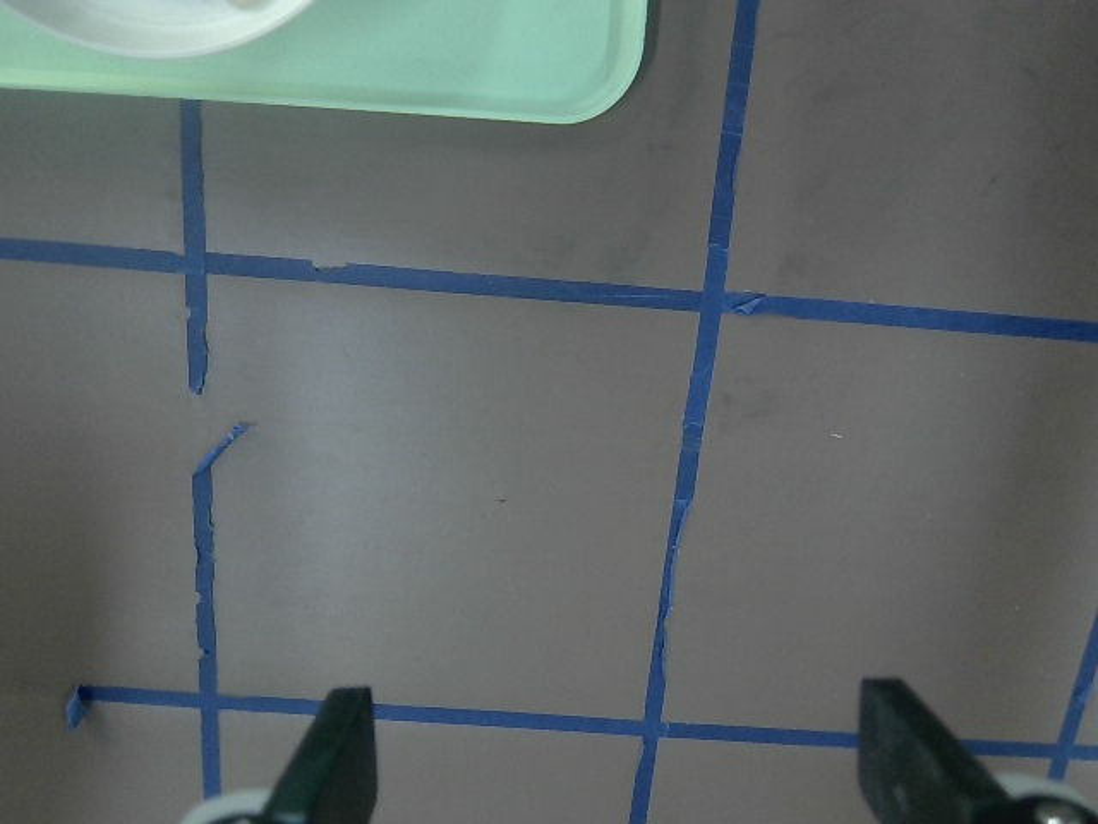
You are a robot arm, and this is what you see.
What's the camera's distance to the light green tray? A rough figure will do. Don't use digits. three hundred forty-seven millimetres
